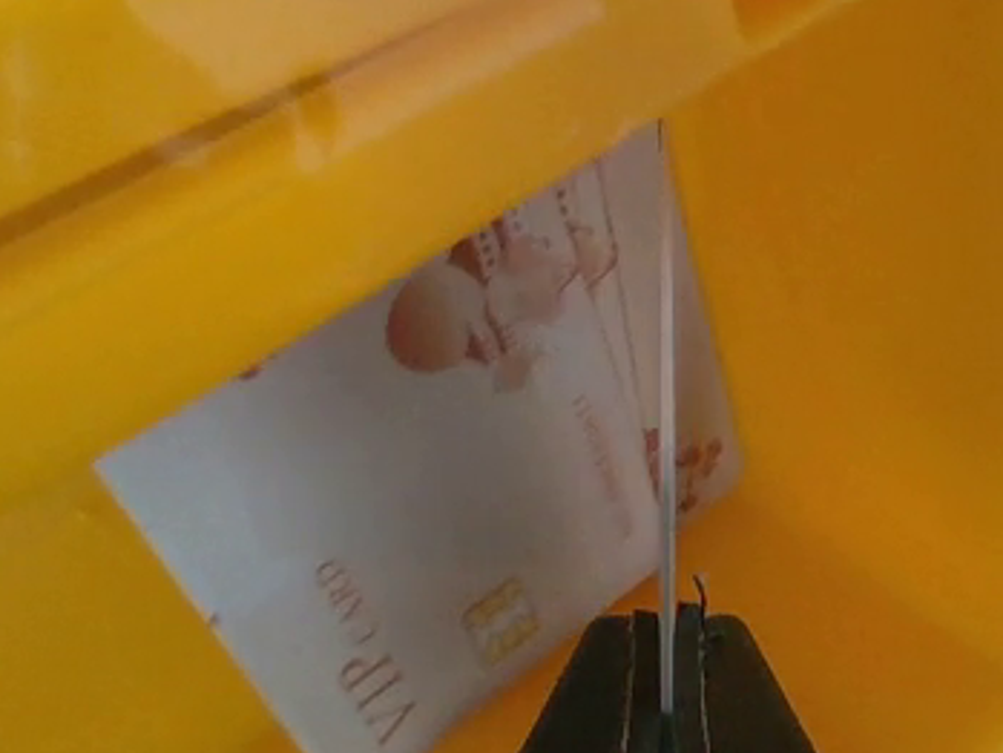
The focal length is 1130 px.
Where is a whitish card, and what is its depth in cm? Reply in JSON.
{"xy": [421, 521], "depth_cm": 13.1}
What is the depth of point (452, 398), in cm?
12.7
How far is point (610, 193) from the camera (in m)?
0.130
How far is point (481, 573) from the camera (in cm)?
14.1
